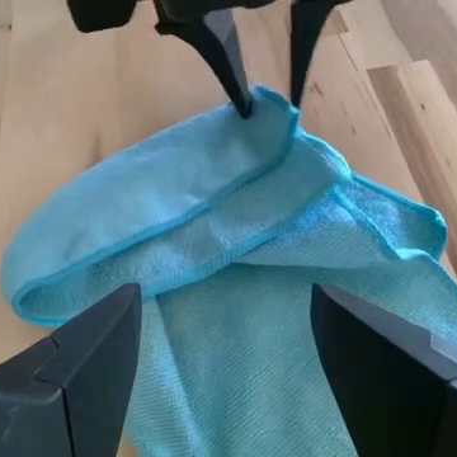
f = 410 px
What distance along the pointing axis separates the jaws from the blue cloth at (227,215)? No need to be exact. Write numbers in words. Thirteen centimetres.
